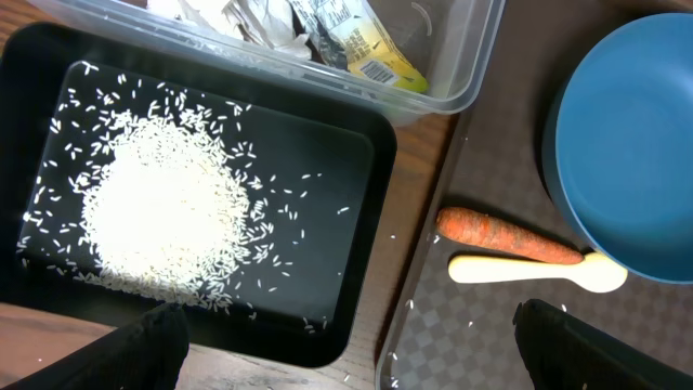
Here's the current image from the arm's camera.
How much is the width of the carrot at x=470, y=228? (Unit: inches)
0.8 inches
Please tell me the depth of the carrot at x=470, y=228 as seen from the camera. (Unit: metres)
0.269 metres
